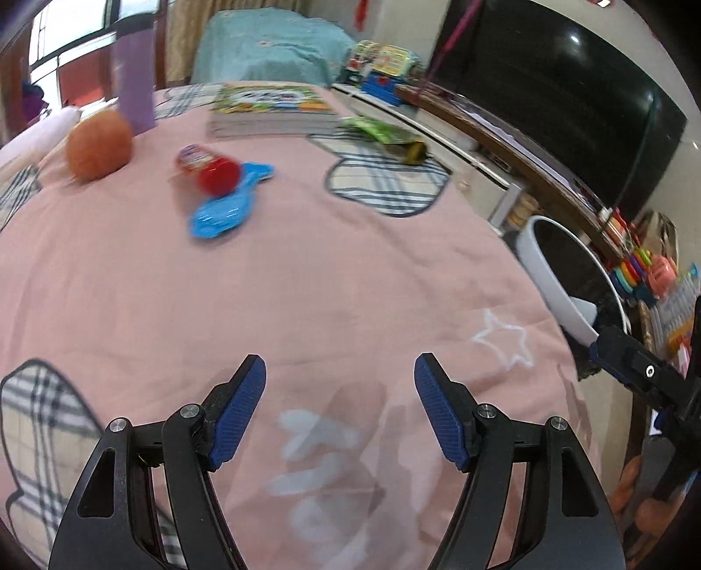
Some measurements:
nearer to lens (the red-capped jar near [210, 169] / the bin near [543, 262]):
The red-capped jar
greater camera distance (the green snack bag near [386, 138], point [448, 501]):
The green snack bag near [386, 138]
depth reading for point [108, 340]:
0.117m
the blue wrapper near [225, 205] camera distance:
0.183m
